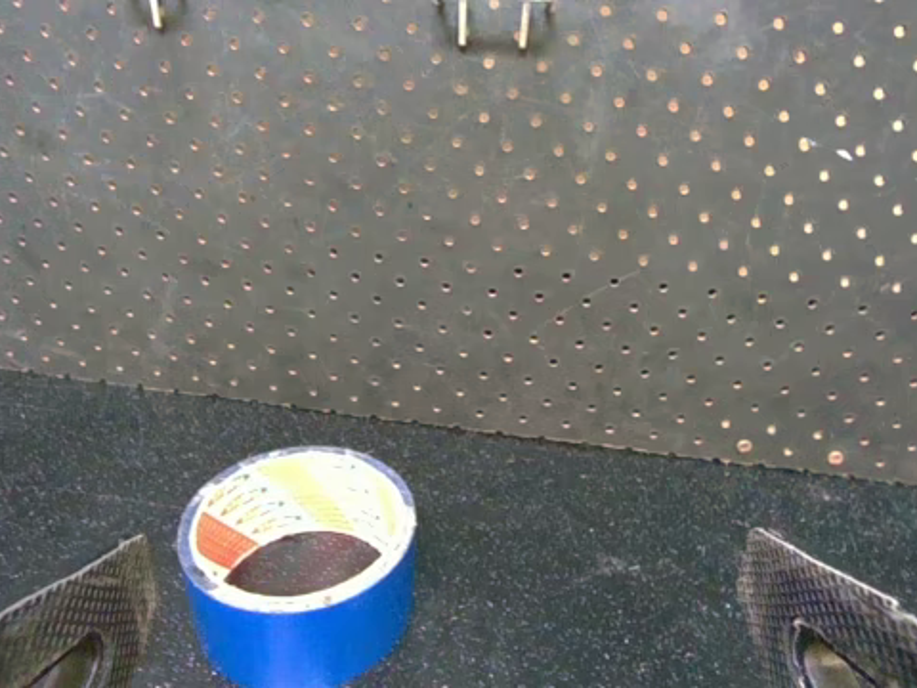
Question: To back off from the blue tape roll seen at <300, 562>, should the gripper head left or right in the camera's view?
Answer: Right.

Question: Which half of the photo, left or right, would you crop off to get rid of the part of the pegboard seen at <608, 249>?
Answer: Right.

